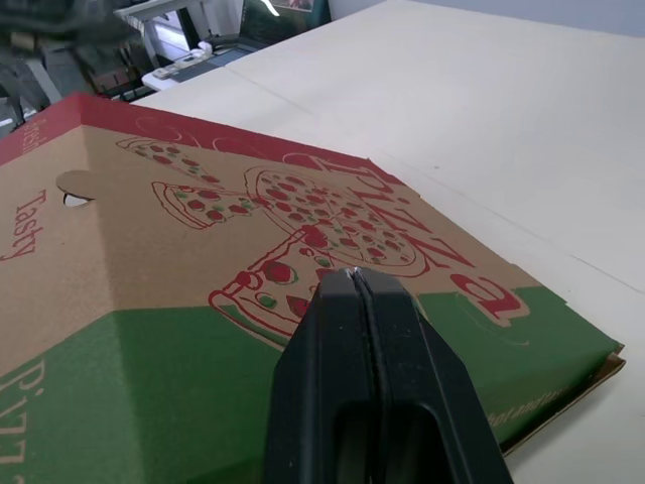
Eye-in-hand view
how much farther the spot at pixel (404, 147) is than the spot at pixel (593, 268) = 6 inches
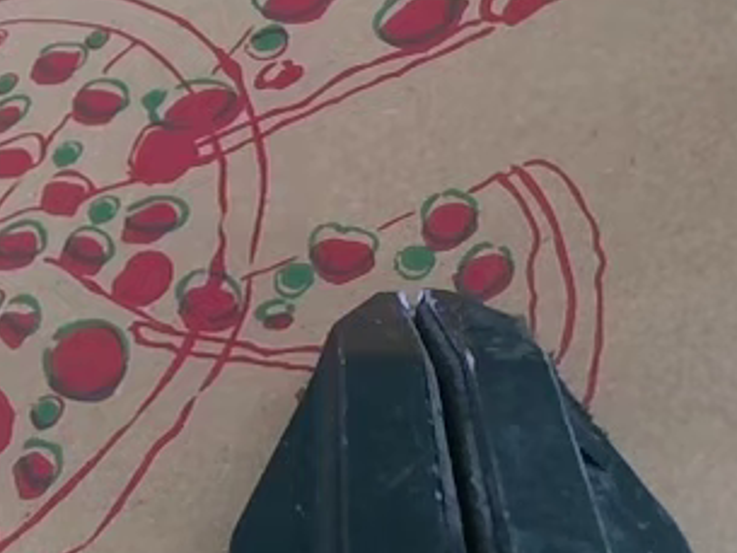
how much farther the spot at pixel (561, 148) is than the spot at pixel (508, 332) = 1 inch
